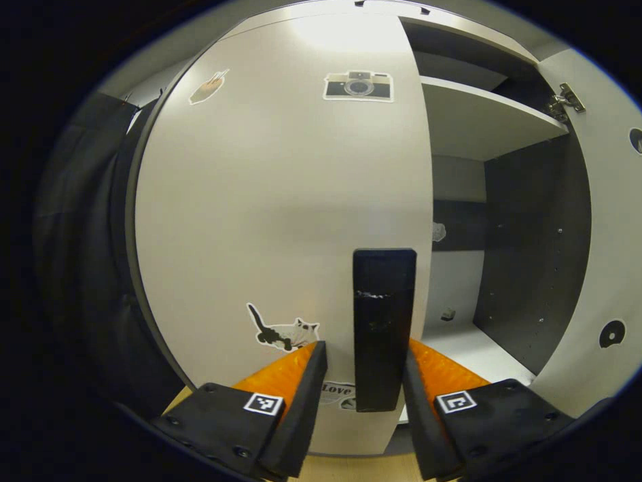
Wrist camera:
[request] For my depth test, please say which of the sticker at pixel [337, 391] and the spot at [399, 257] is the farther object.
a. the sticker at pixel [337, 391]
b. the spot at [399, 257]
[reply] a
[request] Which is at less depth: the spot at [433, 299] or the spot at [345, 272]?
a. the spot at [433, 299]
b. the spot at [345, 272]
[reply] b
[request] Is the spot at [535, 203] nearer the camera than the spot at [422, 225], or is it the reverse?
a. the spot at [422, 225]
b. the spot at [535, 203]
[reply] a
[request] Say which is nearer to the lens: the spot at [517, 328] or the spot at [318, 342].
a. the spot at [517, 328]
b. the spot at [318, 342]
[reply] b
